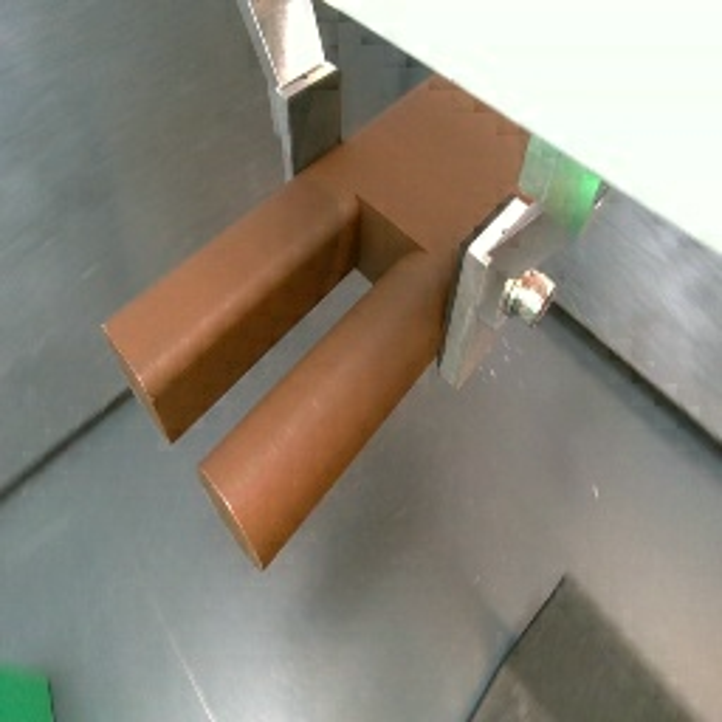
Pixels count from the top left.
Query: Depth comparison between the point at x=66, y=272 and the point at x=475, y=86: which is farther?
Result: The point at x=66, y=272.
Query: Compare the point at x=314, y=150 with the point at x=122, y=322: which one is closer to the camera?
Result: The point at x=122, y=322.
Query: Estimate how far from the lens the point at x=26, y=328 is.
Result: About 22.0 cm.
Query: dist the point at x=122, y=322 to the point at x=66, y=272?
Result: About 13.8 cm.
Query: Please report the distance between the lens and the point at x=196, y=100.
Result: About 25.3 cm.
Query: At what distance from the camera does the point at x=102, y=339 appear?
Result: About 23.7 cm.
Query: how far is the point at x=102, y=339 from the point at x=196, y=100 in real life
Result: About 11.5 cm.
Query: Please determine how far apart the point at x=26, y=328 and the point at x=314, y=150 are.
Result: About 16.6 cm.
